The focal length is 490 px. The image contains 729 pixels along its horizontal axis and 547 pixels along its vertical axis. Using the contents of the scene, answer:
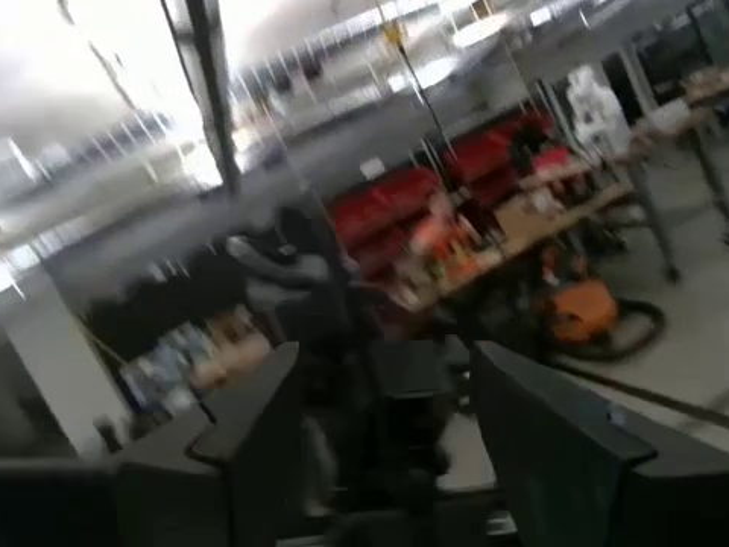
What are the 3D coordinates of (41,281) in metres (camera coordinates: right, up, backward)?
(-3.097, -0.079, -4.500)

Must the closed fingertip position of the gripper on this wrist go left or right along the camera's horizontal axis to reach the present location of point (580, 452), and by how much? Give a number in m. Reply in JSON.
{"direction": "right", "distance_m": 0.025}

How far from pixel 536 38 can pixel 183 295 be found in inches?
167.92

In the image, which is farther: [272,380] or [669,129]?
[669,129]

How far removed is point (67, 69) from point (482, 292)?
10.001ft

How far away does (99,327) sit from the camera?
4547 mm

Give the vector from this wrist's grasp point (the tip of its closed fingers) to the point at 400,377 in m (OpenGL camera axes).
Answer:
(0.011, -0.028, -0.112)

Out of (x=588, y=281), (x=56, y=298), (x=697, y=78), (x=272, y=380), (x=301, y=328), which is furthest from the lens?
(x=697, y=78)

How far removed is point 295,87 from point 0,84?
7.992 feet

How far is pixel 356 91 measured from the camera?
4695 millimetres

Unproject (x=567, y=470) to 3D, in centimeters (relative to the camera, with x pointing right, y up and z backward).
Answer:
(2.9, -2.8, -7.1)

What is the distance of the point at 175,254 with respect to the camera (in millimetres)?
4617

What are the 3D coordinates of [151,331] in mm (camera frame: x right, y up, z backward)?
(-2065, -564, -4612)

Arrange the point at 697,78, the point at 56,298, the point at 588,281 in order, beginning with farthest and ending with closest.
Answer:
the point at 697,78 > the point at 56,298 > the point at 588,281

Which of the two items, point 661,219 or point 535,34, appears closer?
point 661,219

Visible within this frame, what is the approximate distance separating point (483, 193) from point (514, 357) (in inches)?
185.42

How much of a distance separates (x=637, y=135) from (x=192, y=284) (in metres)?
3.876

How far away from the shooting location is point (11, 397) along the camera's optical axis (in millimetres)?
4353

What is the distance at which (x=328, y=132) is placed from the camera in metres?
4.760

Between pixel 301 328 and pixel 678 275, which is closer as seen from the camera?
pixel 301 328

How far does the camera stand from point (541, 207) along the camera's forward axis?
3.337 meters

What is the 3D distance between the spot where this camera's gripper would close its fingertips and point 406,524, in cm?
14.4

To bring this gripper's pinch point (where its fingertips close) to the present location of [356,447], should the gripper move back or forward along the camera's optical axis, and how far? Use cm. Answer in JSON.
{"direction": "forward", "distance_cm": 12.7}

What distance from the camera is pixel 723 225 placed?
3.948 meters

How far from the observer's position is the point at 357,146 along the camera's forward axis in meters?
4.786

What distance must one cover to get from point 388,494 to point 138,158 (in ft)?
14.700

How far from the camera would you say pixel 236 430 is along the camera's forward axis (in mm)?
64
